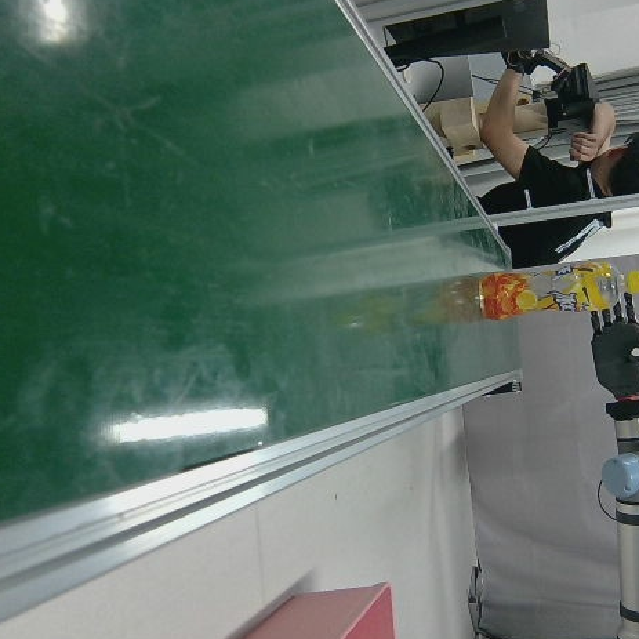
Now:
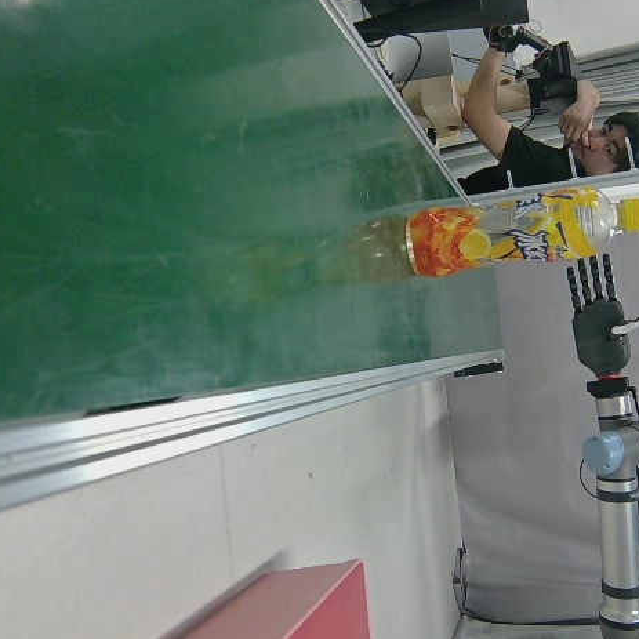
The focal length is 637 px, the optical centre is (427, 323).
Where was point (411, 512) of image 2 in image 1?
[430, 532]
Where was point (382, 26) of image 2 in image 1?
[406, 52]
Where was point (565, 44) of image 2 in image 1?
[583, 66]
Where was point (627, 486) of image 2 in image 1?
out of view
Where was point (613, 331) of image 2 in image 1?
[633, 353]
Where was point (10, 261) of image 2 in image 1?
[116, 336]
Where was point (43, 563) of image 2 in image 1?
[90, 589]
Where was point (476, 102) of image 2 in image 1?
[495, 123]
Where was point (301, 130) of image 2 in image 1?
[347, 177]
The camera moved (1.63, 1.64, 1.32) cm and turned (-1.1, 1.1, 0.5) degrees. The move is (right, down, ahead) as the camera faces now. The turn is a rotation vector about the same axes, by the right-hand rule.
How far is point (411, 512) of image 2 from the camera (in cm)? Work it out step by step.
In image 1: (430, 532)
Lens distortion: small
Without the rotation = (430, 532) rotated by (1.1, -1.1, -0.5) degrees = (420, 519)
Parallax in x = 420 - 411 = 9 px, too small to triangulate
Depth by eye ≈ 125.6 cm
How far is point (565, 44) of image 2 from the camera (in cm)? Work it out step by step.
In image 1: (583, 66)
Lens distortion: small
Without the rotation = (583, 66) rotated by (1.1, -1.1, -0.5) degrees = (569, 52)
Parallax in y = 52 - 44 = 8 px, too small to triangulate
Depth by eye ≈ 194.5 cm
